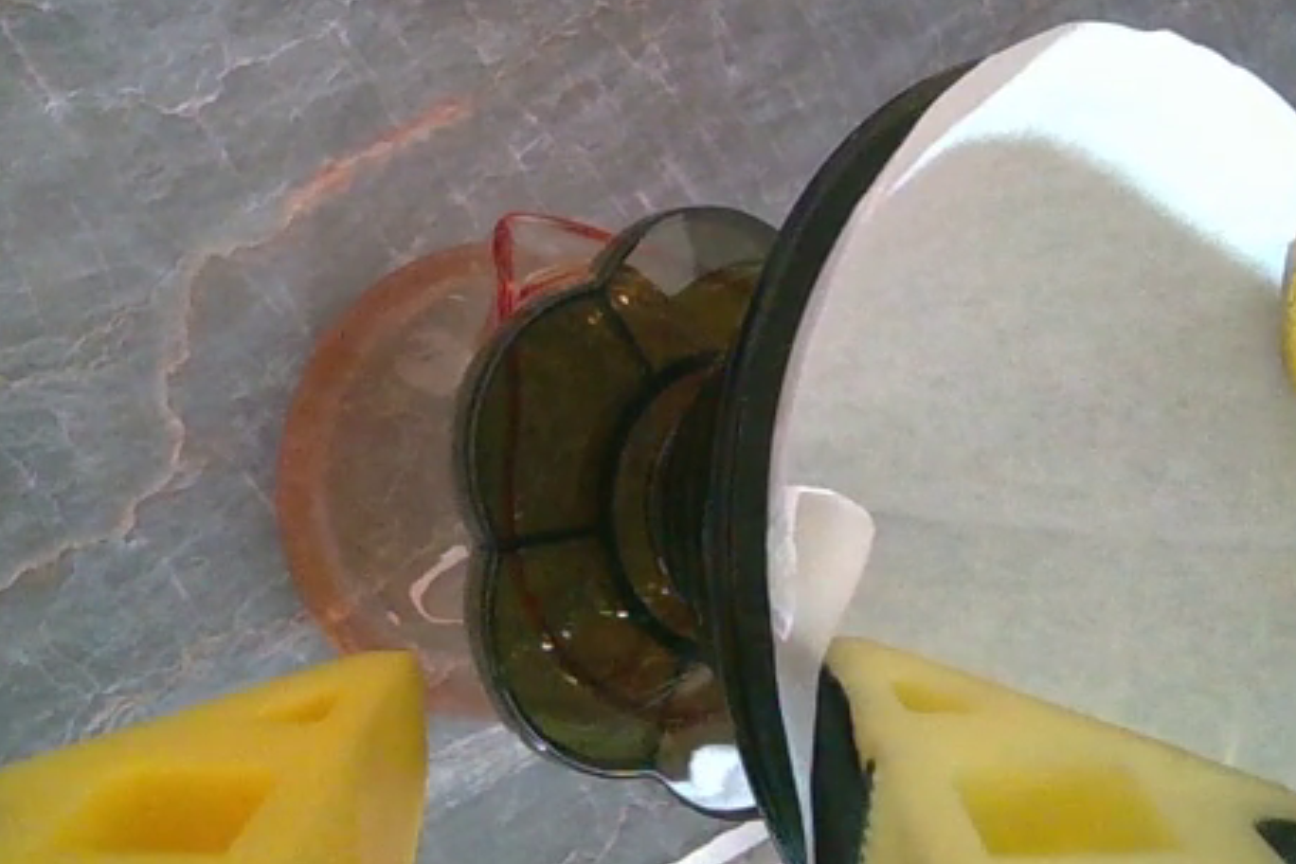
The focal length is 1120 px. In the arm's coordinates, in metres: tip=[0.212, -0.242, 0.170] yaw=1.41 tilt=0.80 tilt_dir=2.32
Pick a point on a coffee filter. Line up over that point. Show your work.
Coffee filter: pixel (1067, 373)
Going straight down, the gripper lands at: (211, 561)
Error right in the image ≈ 0.080 m
Error up in the image ≈ 0.030 m
Image right, in the arm's axes = (cos(yaw), sin(yaw)) = (cos(1.41), sin(1.41)) = (0.160, 0.987)
Image up, in the arm's axes = (-sin(yaw), cos(yaw)) = (-0.987, 0.160)
Move = error right × image right + error up × image up = 0.080 × (0.160, 0.987) + 0.030 × (-0.987, 0.160) = (-0.017, 0.084) m
Goal = tip + move = (0.212, -0.242) + (-0.017, 0.084) = (0.195, -0.158) m
Length of the move = √((-0.017)² + 0.084²) = 0.086 m
Lined up before moving (within 0.02 m)? 0.086 ≥ 0.02, so no
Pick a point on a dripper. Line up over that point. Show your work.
Dripper: pixel (586, 544)
Going straight down, the gripper lands at: (211, 561)
Error right in the image ≈ 0.034 m
Error up in the image ≈ 0.008 m
Image right, in the arm's axes = (cos(yaw), sin(yaw)) = (cos(1.41), sin(1.41)) = (0.160, 0.987)
Image up, in the arm's axes = (-sin(yaw), cos(yaw)) = (-0.987, 0.160)
Move = error right × image right + error up × image up = 0.034 × (0.160, 0.987) + 0.008 × (-0.987, 0.160) = (-0.002, 0.035) m
Goal = tip + move = (0.212, -0.242) + (-0.002, 0.035) = (0.210, -0.207) m
Length of the move = √((-0.002)² + 0.035²) = 0.035 m
Lined up before moving (within 0.02 m)? 0.035 ≥ 0.02, so no
